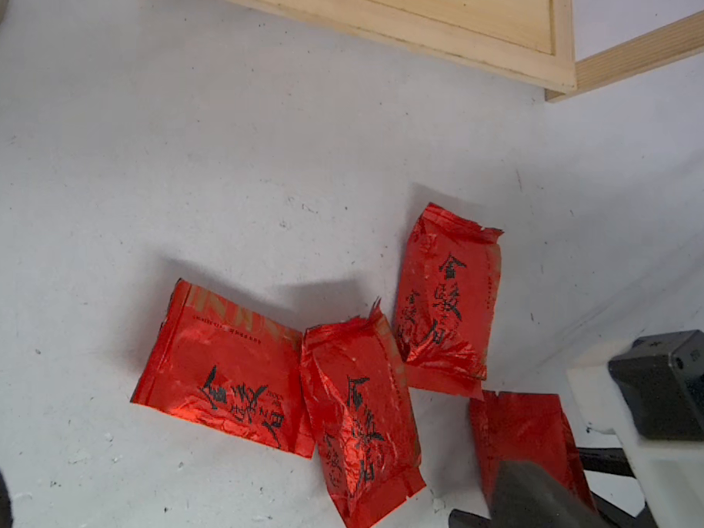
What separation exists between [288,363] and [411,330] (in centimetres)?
7.4

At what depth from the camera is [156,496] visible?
245 mm

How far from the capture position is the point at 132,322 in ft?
0.78

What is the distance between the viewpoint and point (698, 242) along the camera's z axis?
498 mm

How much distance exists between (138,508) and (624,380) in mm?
217

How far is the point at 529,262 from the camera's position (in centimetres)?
38.9

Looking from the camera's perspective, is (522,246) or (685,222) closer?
(522,246)

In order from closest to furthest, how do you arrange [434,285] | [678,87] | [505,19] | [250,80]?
[250,80], [434,285], [505,19], [678,87]

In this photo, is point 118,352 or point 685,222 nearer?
point 118,352

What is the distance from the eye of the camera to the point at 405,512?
323mm

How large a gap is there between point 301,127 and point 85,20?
0.13 metres

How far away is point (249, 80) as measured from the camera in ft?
0.90

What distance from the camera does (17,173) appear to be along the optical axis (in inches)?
8.16

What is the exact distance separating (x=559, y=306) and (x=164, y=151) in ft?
0.95

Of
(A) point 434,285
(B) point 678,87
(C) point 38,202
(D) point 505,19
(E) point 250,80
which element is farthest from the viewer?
(B) point 678,87

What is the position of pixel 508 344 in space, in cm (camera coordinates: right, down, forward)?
(9.5, 4.5, 37.5)

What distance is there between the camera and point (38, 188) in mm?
213

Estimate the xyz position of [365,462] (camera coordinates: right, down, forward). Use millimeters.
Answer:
(3, 88, 272)

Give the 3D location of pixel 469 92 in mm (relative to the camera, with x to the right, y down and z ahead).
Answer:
(76, -110, 365)

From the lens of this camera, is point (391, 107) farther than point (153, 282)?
Yes

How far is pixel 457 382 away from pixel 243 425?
0.428 feet

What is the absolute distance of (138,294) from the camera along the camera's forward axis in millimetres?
240

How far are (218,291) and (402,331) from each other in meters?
0.10
